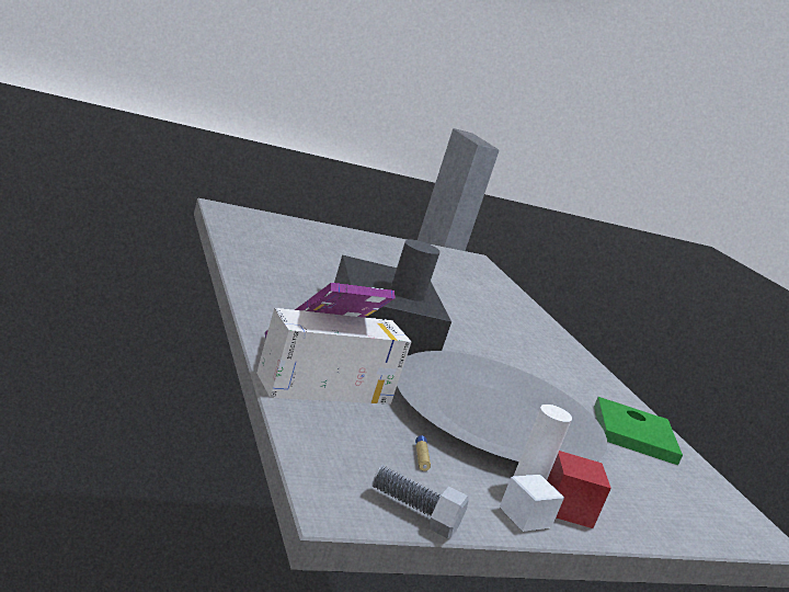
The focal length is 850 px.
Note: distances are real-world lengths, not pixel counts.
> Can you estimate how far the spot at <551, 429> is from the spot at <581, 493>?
0.061 m
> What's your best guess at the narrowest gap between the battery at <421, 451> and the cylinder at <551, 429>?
0.076 m
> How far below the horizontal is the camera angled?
19 degrees
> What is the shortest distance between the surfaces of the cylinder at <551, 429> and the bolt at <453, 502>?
0.088 m
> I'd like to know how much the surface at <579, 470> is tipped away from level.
0 degrees
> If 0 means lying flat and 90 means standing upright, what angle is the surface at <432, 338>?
90 degrees
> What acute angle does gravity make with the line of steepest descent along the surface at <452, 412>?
88 degrees
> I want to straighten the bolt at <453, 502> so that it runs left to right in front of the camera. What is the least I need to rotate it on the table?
24 degrees
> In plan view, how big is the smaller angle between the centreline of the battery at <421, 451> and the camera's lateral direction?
87 degrees
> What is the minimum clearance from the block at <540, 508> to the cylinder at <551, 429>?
0.008 m
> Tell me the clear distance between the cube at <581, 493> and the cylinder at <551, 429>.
0.003 m
